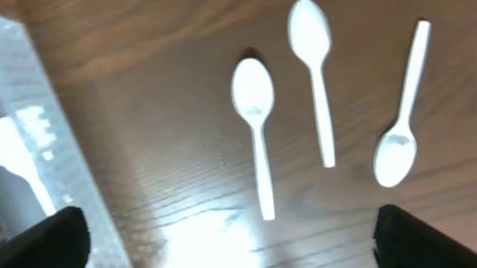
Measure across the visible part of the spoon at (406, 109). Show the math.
True size ≈ 16.9 cm
Endpoints: (387, 187), (428, 21)
Apparent size = √((428 − 387)² + (187 − 21)²) = 171 px
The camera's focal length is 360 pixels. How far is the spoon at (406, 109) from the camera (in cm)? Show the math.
Depth = focal length × true size / apparent size = 360 × 16.9 / 171 = 35.6 cm
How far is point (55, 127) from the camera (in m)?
0.341
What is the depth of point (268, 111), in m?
0.361
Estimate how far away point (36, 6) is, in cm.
35.9
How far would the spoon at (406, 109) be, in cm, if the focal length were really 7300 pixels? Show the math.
Depth = focal length × true size / apparent size = 7300 × 16.9 / 171 = 721.5 cm
